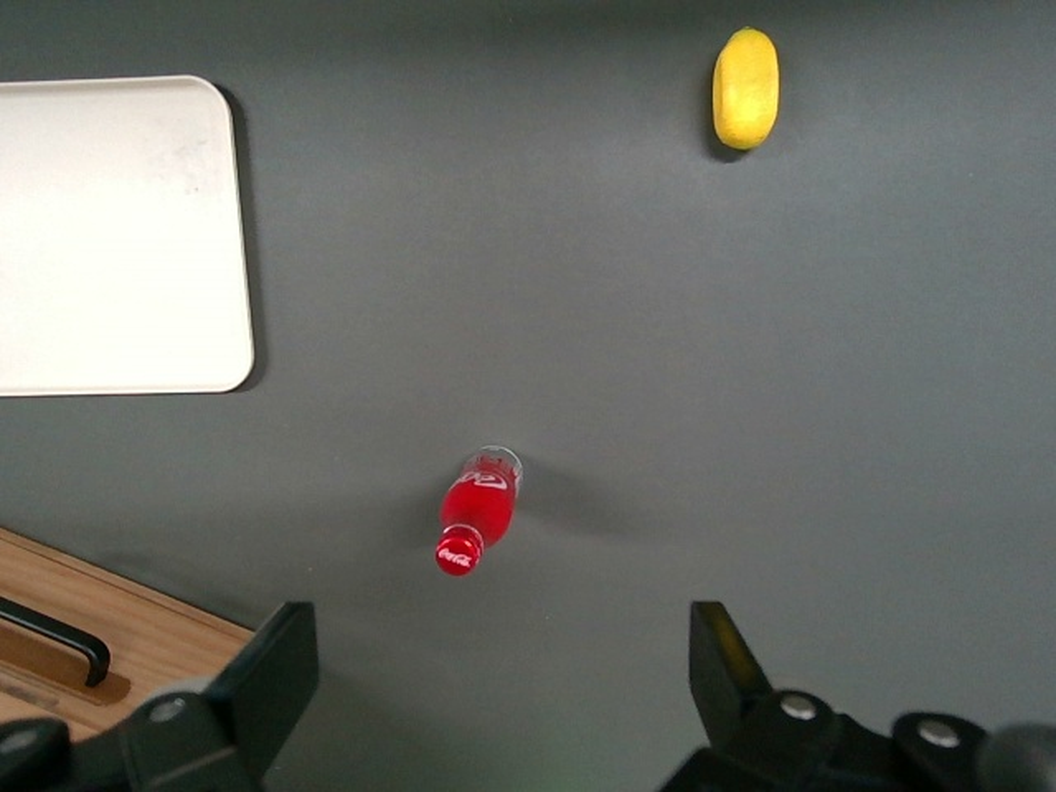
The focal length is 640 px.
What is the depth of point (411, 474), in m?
0.588
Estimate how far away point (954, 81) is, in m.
0.516
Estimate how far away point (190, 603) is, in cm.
62.0
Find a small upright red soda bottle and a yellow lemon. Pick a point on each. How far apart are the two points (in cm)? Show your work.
Small upright red soda bottle: pixel (474, 513), depth ≈ 44.4 cm
Yellow lemon: pixel (746, 86), depth ≈ 47.9 cm
Difference in the image plane ≈ 37.7 cm
Depth difference = 47.9 - 44.4 = 3.5 cm
Total distance = √(difference in the image plane² + depth difference²) = √(37.7² + 3.5²) = 37.9 cm
